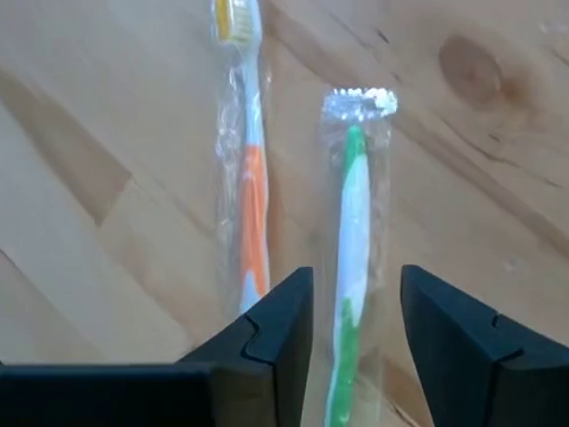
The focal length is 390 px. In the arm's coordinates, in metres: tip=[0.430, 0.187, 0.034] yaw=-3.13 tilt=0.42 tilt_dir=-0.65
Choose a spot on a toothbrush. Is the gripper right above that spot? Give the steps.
Toothbrush: at (357, 193)
Where the gripper would land: (388, 253)
Gap right in the image ~ -0.011 m
Gap up in the image ~ 0.022 m
Image right, in the arm's axes = (cos(yaw), sin(yaw)) = (cos(-3.13), sin(-3.13)) = (-1.000, -0.012)
Image up, in the arm's axes = (-sin(yaw), cos(yaw)) = (0.012, -1.000)
Move = gap right * image right + gap up * image up = -0.011 * (-1.000, -0.012) + 0.022 * (0.012, -1.000) = (0.011, -0.022) m
New position = tip + move = (0.430, 0.187) + (0.011, -0.022) = (0.441, 0.165) m
Length of the move = sqrt(0.011**2 + (-0.022)**2) = 0.025 m
Lined up (within 0.02 m)? 0.025 >= 0.02, so no
